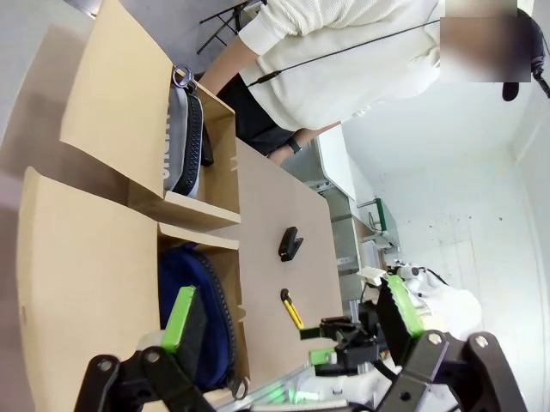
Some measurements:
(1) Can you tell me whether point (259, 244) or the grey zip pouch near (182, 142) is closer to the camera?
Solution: the grey zip pouch near (182, 142)
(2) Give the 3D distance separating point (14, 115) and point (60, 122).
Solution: approx. 75 mm
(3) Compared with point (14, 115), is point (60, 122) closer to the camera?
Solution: no
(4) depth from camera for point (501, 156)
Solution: approx. 2805 mm
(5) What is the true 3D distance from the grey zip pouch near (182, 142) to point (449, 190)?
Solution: approx. 3309 mm
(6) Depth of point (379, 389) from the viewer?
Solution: approx. 869 mm
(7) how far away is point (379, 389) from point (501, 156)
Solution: approx. 3156 mm
